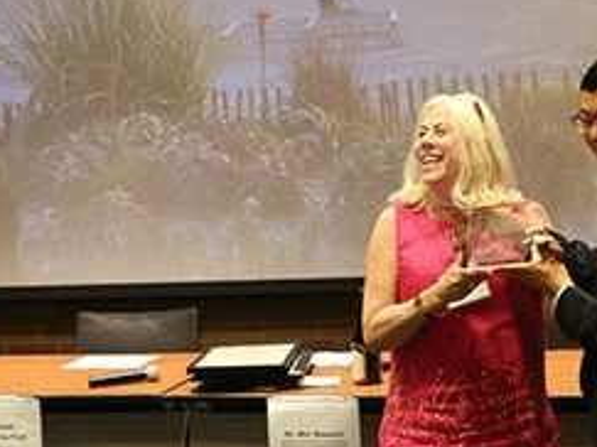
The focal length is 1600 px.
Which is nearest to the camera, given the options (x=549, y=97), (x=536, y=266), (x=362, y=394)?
(x=536, y=266)

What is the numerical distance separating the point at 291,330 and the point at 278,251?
381 mm

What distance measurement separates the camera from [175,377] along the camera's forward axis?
4772mm

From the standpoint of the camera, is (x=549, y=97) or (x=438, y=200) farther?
(x=549, y=97)

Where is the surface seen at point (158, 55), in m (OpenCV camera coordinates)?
(-0.67, -0.81, 7.71)

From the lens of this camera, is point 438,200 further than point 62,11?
No

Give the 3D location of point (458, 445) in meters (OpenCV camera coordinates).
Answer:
(0.32, 0.44, 3.17)

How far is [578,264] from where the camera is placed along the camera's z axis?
10.1 feet

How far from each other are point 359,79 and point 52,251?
5.69 ft

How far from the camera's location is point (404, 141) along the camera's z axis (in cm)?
747

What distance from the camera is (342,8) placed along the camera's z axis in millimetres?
7560

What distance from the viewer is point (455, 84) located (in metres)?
7.45

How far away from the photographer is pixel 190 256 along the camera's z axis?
7.72 m

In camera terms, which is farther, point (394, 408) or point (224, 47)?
point (224, 47)

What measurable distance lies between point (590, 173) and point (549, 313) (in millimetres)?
4182

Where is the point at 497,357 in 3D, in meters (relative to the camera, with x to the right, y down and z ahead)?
(0.39, 0.27, 3.19)

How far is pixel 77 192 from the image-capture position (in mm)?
7817

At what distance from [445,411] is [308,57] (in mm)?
4526

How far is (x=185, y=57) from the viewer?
25.2ft

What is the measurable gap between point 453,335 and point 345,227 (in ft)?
14.3

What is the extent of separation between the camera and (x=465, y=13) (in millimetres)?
7472

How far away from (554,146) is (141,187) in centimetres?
196

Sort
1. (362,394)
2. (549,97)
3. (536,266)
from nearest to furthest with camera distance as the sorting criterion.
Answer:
(536,266) → (362,394) → (549,97)
